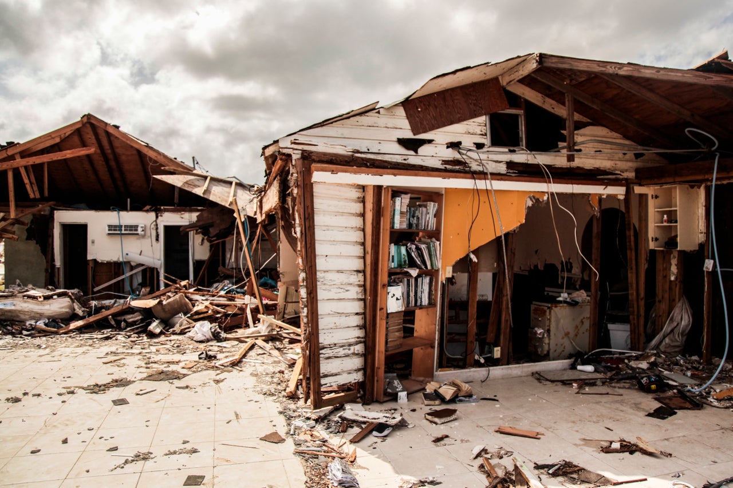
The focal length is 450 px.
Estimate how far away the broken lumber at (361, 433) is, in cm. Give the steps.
Opposite edges: (352, 443), (375, 422)
Real span: about 32.8 cm
Apparent span = sqrt((375 - 352)^2 + (443 - 422)^2) = 31 px
Distance = focal length * real span / apparent span = 450 * 32.8 / 31 = 476.1 cm
